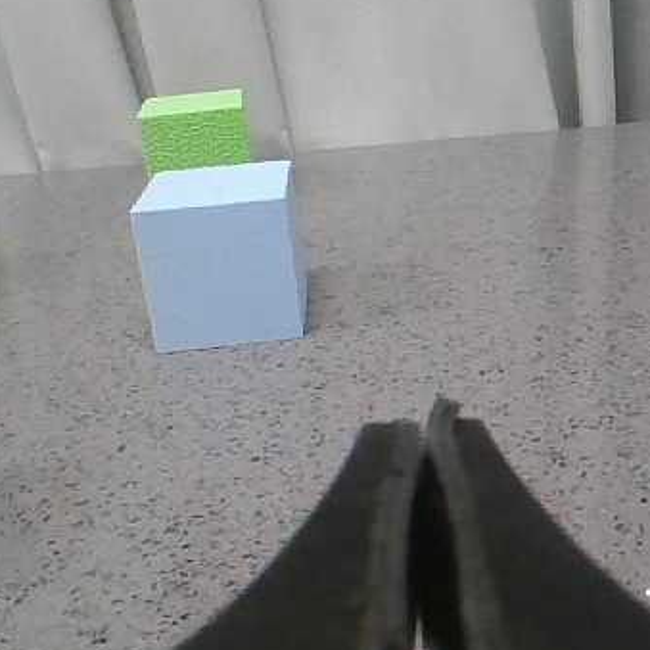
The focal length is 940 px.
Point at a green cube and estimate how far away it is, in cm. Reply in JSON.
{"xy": [190, 131], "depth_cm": 54.8}
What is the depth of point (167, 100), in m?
0.579
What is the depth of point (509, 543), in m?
0.085
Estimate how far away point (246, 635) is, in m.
0.070
